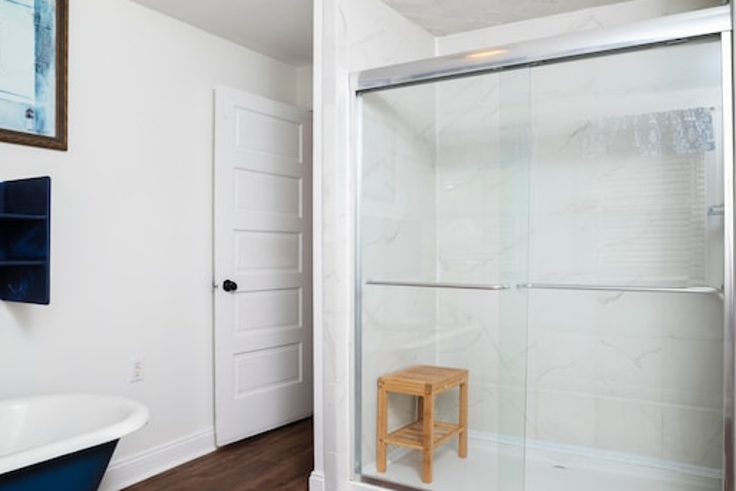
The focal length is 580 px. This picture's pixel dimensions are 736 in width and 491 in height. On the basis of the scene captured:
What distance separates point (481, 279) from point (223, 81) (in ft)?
6.51

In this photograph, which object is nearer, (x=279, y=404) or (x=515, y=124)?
(x=515, y=124)

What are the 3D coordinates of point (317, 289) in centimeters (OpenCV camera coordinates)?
(-23, 20, 266)

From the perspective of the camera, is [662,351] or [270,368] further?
[270,368]

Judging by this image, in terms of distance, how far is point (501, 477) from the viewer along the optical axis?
92.2 inches

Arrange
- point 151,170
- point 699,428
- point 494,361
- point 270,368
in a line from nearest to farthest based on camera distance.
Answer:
point 699,428 < point 494,361 < point 151,170 < point 270,368

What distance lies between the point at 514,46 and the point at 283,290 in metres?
2.10

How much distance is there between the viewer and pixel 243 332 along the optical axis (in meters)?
3.43

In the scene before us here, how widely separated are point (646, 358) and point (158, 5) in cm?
283

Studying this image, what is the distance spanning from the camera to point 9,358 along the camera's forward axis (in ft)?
8.02

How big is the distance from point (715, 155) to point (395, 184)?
1321 mm

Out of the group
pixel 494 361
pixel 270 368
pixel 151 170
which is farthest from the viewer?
pixel 270 368

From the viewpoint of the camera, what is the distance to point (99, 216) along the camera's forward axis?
109 inches

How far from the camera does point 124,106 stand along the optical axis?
289 cm

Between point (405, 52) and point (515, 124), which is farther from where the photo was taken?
point (405, 52)

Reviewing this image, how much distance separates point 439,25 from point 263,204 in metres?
1.46

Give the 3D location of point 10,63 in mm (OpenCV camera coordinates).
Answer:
(-1466, -747, 2459)

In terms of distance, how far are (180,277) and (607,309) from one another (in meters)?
2.16

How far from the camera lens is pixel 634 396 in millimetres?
2322

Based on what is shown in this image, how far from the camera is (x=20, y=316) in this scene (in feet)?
8.16

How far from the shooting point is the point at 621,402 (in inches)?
93.0

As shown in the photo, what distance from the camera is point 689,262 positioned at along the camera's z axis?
82.4 inches

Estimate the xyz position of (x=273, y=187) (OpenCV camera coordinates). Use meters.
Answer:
(-0.58, -0.36, 3.60)
